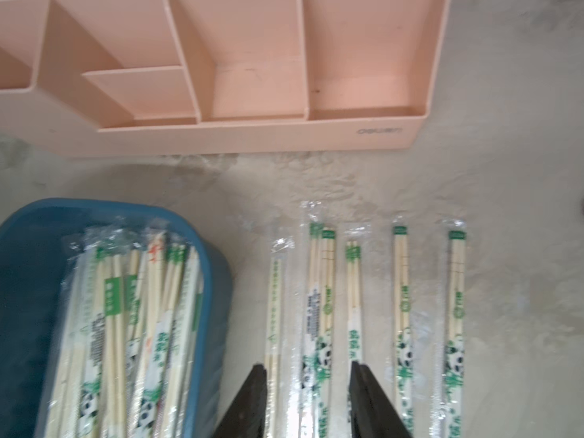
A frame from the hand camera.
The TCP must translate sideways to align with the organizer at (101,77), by 0.151 m to the left.
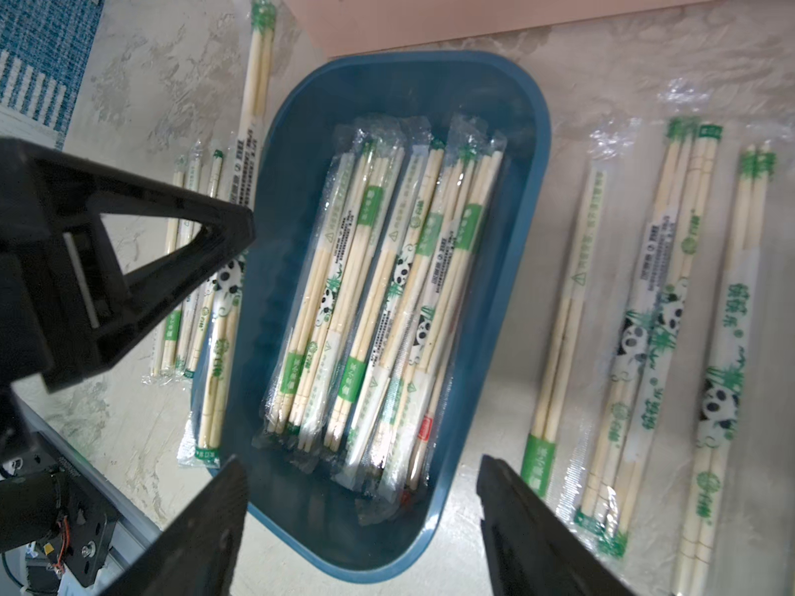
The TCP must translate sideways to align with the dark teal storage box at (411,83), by 0.026 m to the right.
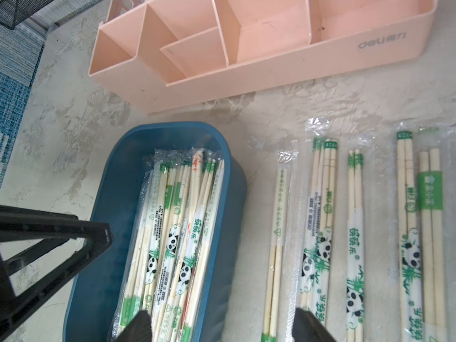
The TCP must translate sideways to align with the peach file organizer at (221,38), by 0.004 m to the left.
